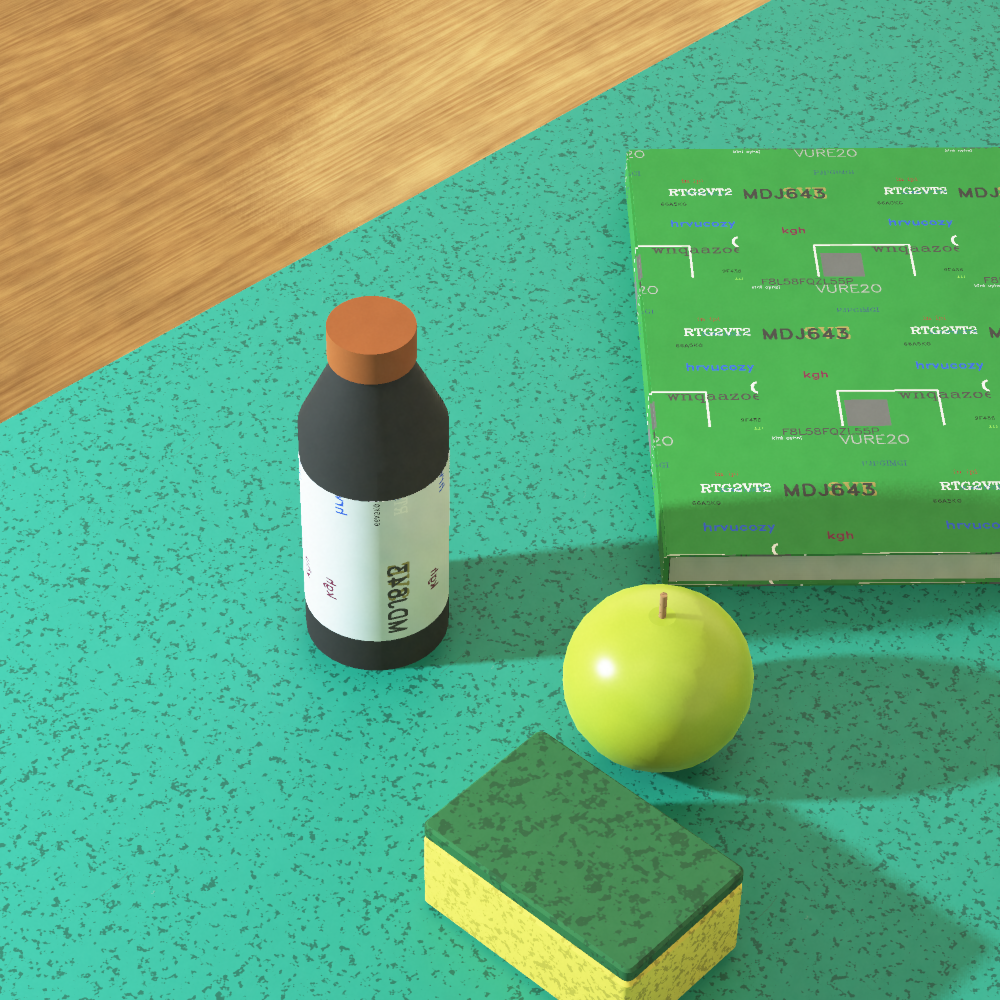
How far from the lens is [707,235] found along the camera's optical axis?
1.24 meters

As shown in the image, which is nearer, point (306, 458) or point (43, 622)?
point (306, 458)

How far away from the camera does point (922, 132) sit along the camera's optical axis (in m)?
1.32

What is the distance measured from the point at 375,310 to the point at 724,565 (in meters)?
0.18

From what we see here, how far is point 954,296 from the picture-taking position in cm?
121.4

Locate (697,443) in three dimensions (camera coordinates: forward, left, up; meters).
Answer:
(1.149, -0.074, 0.021)

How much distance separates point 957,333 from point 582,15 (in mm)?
1448

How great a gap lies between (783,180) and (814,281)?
6.6 centimetres

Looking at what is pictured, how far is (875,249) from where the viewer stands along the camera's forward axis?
1.24m

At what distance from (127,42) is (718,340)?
1461 mm

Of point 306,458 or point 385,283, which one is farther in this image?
point 385,283

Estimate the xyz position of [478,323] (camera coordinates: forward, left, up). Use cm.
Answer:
(122.4, 0.9, 7.1)

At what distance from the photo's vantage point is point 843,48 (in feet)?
4.48

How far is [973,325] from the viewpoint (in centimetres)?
120.1

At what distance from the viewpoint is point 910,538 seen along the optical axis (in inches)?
43.84

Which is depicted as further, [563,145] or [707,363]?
[563,145]

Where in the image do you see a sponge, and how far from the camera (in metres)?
(580,879), 0.966 metres

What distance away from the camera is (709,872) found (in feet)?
3.18
